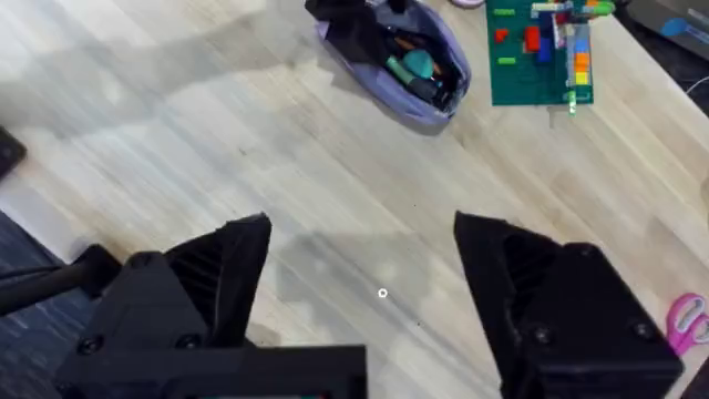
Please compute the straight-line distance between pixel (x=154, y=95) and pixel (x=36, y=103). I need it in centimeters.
Looks like 13.4 centimetres.

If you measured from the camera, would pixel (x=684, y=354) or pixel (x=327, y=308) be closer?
Pixel (x=327, y=308), by the look of it.

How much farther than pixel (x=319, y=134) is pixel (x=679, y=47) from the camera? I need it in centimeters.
Pixel (x=679, y=47) is 107.1 centimetres farther back.

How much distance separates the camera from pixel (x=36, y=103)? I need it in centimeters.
I'd say 48.3 centimetres.

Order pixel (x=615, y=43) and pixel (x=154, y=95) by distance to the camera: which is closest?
Pixel (x=154, y=95), I think.

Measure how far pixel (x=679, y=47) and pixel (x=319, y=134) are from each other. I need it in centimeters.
I get 177.7 centimetres.

